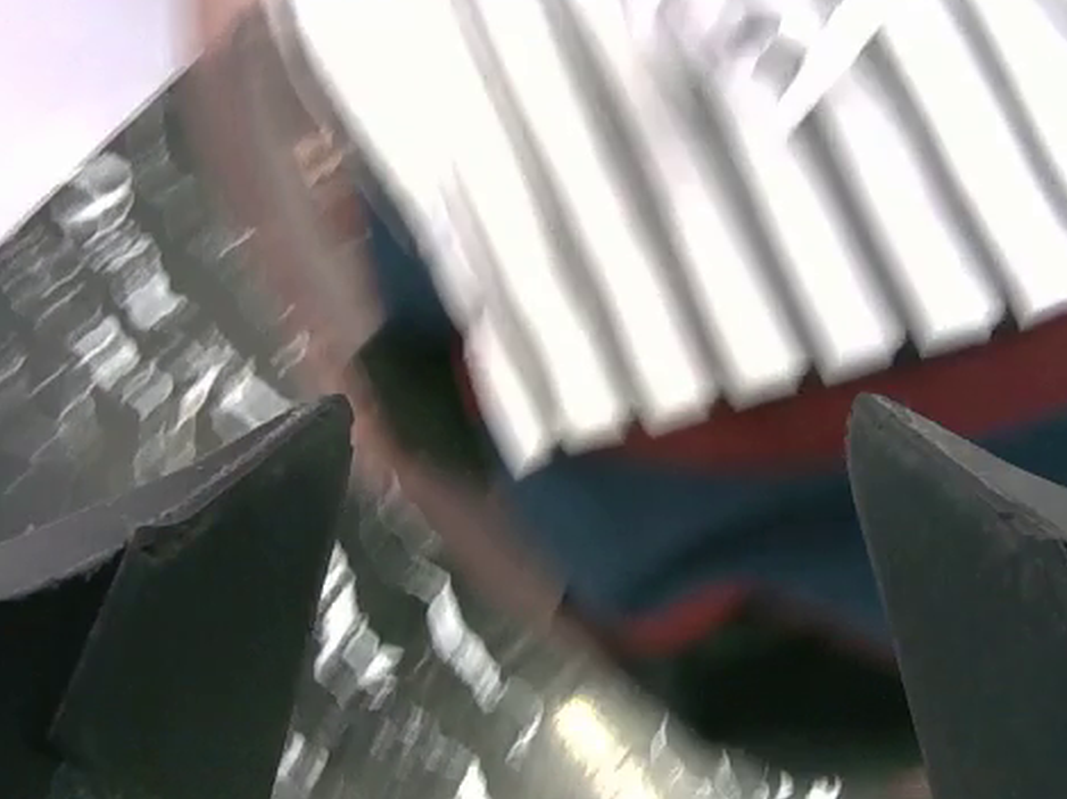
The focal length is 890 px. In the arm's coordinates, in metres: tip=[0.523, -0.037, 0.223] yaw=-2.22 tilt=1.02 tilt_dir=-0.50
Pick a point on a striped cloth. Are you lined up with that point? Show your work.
Striped cloth: at (1054, 83)
Where the gripper would land if lowered straight down: (648, 420)
Error right in the image: about 0.085 m
Error up in the image: about 0.067 m
Image right, in the arm's axes = (cos(yaw), sin(yaw)) = (cos(-2.22), sin(-2.22)) = (-0.605, -0.797)
Image up, in the arm's axes = (-sin(yaw), cos(yaw)) = (0.797, -0.605)
Move = error right * image right + error up * image up = 0.085 * (-0.605, -0.797) + 0.067 * (0.797, -0.605) = (0.002, -0.108) m
Target = tip + move = (0.523, -0.037) + (0.002, -0.108) = (0.525, -0.145) m
Distance to move = sqrt(0.002^2 + (-0.108)^2) = 0.108 m
Lined up (within 0.02 m)? 0.108 >= 0.02, so no
